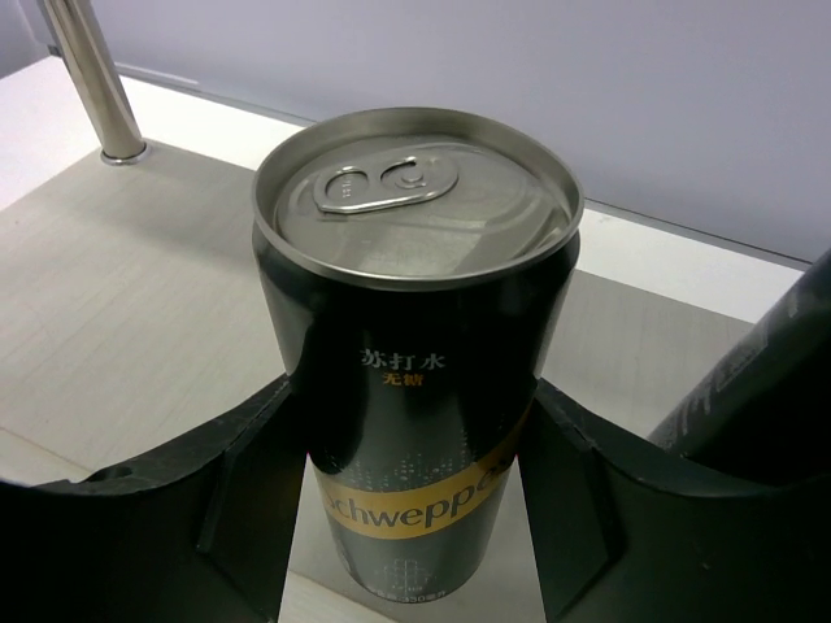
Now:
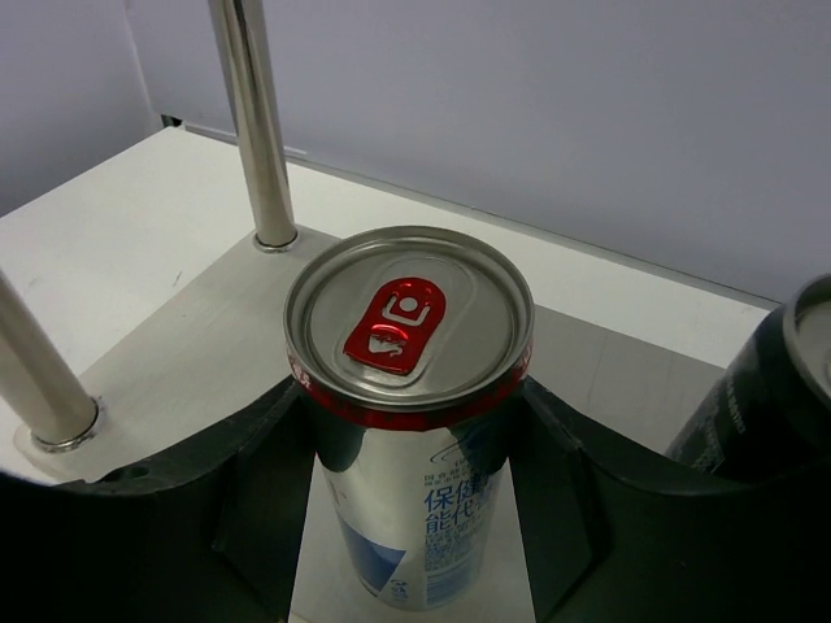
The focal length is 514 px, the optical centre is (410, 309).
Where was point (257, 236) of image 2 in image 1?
[103, 150]
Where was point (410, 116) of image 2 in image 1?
[289, 38]
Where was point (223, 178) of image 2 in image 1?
hidden
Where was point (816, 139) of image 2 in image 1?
[654, 46]
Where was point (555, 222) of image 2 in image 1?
hidden
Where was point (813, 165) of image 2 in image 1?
[655, 73]
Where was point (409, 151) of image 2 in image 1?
[294, 76]
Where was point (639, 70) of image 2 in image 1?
out of view
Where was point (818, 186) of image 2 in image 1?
[662, 94]
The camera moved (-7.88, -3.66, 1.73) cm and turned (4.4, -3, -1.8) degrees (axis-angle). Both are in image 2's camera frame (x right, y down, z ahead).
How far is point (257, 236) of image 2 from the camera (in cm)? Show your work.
Match in image 1: (103, 150)
Lens distortion: small
Corrected for the turn = (103, 150) rotated by (-4.4, 3, 1.8) degrees = (148, 188)
Shift in x = 148 - 257 = -109 px
Pixels from centre = 148 - 410 = -262 px
Depth = (focal length × move right - pixels from centre × move ahead) / shift = (514 × (-7.88) - (-262) × 1.73) / (-109) = (-4050.32 - (-453.26)) / (-109) = -3597.06 / (-109) = 33.0 cm
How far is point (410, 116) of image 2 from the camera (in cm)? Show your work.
Match in image 1: (289, 38)
Lens distortion: small
Corrected for the turn = (289, 38) rotated by (-4.4, 3, 1.8) degrees = (328, 86)
Shift in x = 328 - 410 = -82 px
Pixels from centre = 328 - 410 = -82 px
Depth = (focal length × move right - pixels from centre × move ahead) / shift = (514 × (-7.88) - (-82) × 1.73) / (-82) = (-4050.32 - (-141.86)) / (-82) = -3908.46 / (-82) = 47.7 cm
